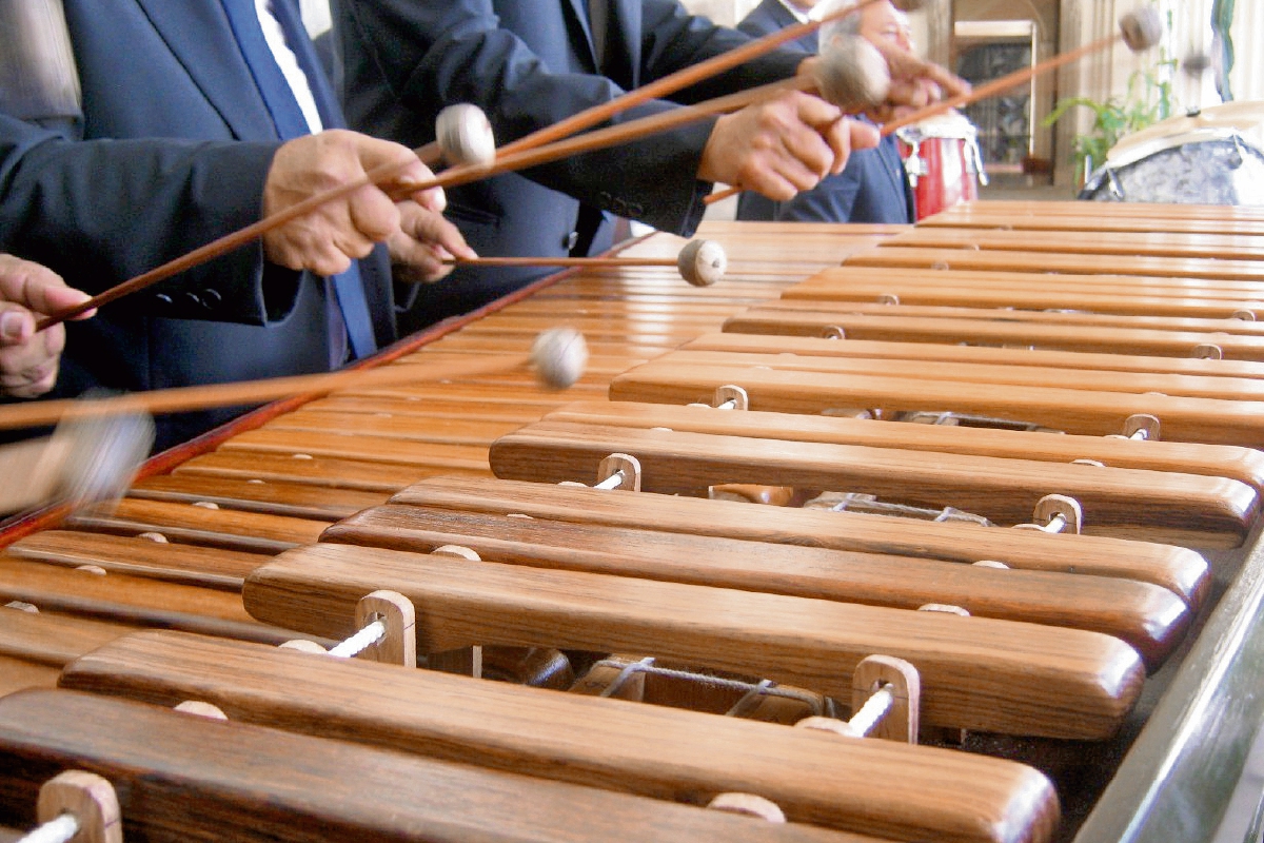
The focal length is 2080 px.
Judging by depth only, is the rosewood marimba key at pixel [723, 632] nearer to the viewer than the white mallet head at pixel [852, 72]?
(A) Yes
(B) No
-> A
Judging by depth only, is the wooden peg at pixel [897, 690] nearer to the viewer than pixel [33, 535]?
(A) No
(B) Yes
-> B
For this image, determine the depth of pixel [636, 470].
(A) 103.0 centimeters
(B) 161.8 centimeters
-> A
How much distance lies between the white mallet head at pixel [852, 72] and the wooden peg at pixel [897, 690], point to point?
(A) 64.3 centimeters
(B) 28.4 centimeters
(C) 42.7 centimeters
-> C
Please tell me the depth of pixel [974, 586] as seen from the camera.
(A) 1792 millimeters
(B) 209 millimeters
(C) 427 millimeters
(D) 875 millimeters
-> D
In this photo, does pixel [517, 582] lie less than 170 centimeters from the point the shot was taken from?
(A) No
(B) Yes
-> B
